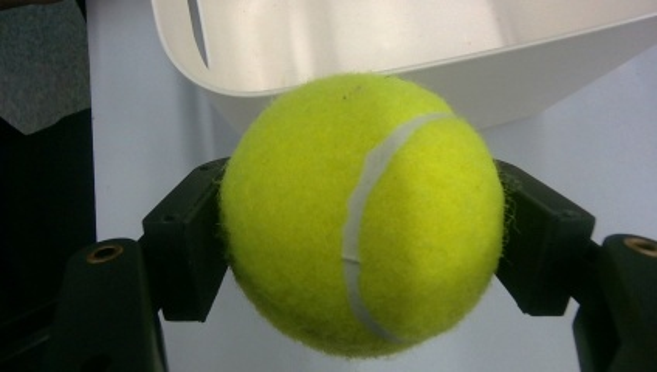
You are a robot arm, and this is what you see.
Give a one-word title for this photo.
Grip

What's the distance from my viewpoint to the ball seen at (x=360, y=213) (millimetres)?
Roughly 59 mm.

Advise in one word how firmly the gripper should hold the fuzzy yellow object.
Gently

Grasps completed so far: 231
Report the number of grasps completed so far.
231 grasps

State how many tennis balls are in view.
One tennis ball

